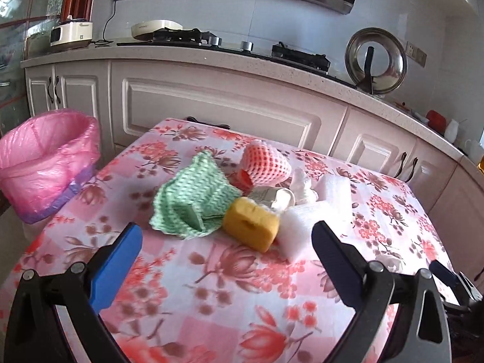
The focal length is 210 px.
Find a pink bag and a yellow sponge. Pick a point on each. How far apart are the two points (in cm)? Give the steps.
Pink bag: at (56, 158), depth ~ 21.8 cm
Yellow sponge: at (251, 223), depth ~ 22.8 cm
Offset in the image plane ~ 28.0 cm
Depth offset = 22.8 - 21.8 = 1.0 cm
Total distance = sqrt(offset in the image plane**2 + depth offset**2) = sqrt(28.0**2 + 1.0**2) = 28.0 cm
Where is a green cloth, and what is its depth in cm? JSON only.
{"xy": [191, 205], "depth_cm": 23.3}
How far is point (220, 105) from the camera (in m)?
0.554
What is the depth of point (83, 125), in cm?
34.2
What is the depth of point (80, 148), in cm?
26.1
